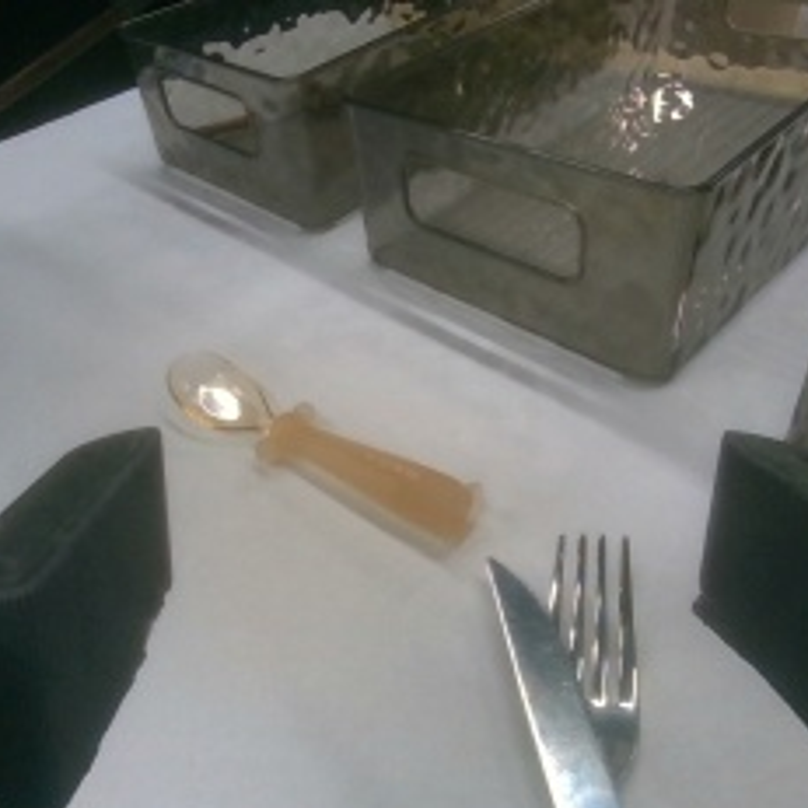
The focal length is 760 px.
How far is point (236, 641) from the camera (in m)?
0.217
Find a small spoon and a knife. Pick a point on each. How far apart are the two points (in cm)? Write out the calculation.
Small spoon: at (407, 494), depth ≈ 23.8 cm
Knife: at (582, 785), depth ≈ 17.4 cm
Offset across the image ≈ 7.1 cm
Depth offset = 23.8 − 17.4 = 6.4 cm
Distance = √(offset across the image² + depth offset²) = √(7.1² + 6.4²) = 9.6 cm
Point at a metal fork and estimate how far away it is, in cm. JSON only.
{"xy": [582, 620], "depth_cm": 20.7}
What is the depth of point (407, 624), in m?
0.215
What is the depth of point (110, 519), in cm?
7.6
